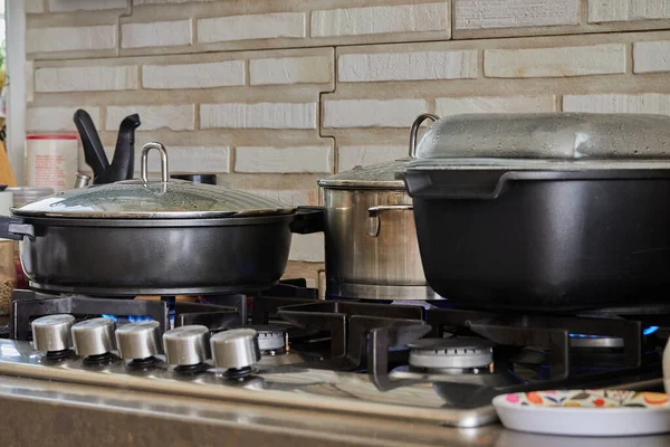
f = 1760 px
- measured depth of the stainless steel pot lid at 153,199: 1.85 metres
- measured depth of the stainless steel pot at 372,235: 1.91 metres
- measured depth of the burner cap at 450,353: 1.58 metres
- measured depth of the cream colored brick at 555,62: 2.31 metres
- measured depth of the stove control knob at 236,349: 1.56 metres
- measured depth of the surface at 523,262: 1.59 metres
